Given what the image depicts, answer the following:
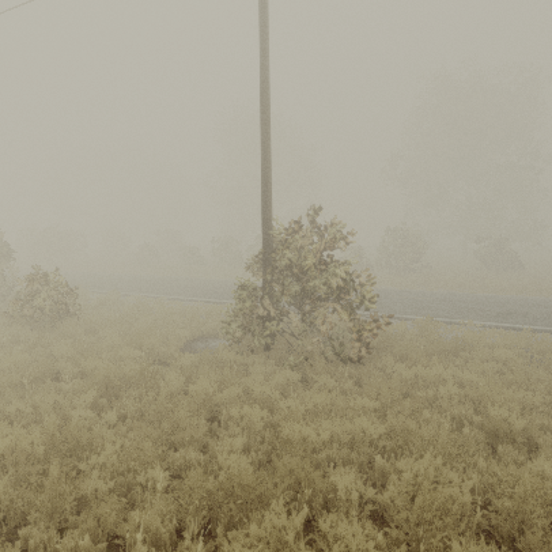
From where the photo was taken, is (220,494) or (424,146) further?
(424,146)

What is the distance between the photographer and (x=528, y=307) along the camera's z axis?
1680 centimetres

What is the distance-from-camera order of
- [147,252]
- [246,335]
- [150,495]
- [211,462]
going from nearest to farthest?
[150,495], [211,462], [246,335], [147,252]

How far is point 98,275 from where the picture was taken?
27.5 metres

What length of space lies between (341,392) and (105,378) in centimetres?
470

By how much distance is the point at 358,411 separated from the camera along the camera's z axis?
7583mm

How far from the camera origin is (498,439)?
7292 mm

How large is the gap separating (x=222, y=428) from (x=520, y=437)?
4344 mm

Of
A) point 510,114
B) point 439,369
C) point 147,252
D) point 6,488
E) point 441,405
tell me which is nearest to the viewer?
point 6,488

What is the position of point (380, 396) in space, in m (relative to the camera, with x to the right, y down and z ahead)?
(1.74, 2.02, 7.75)

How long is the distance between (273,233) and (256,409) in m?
4.66

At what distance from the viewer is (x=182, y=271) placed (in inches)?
1252

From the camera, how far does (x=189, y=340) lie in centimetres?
1333

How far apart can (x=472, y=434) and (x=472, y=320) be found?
8.85 m

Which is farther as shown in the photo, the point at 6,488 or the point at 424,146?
the point at 424,146

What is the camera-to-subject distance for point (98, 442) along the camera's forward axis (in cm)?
598

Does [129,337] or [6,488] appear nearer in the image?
[6,488]

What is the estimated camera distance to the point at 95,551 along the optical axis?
440cm

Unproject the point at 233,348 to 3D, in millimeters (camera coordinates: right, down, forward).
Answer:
(-1144, 1837, 11336)

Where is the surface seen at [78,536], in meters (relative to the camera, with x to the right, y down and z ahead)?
(-1.98, 2.57, 4.40)
